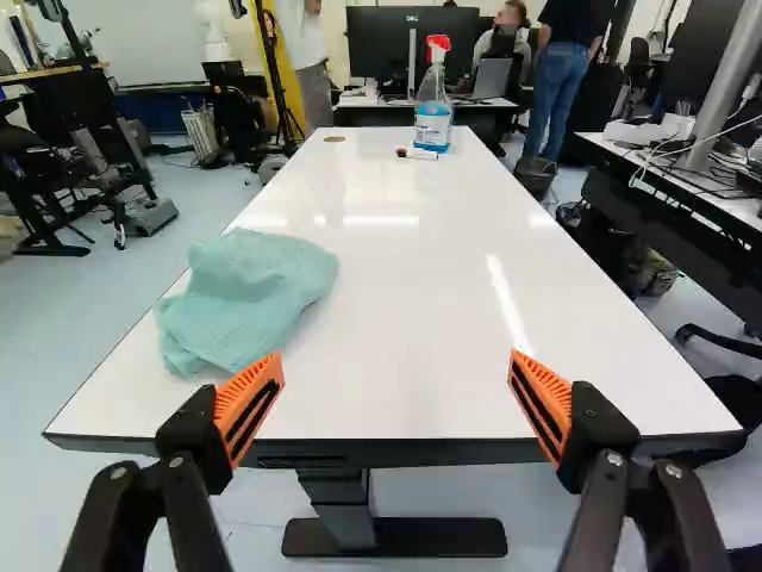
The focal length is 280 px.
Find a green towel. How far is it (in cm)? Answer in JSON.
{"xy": [255, 280], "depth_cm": 30.5}
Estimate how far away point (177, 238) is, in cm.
189.5
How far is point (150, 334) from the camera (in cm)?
29.1
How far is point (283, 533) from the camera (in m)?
0.722
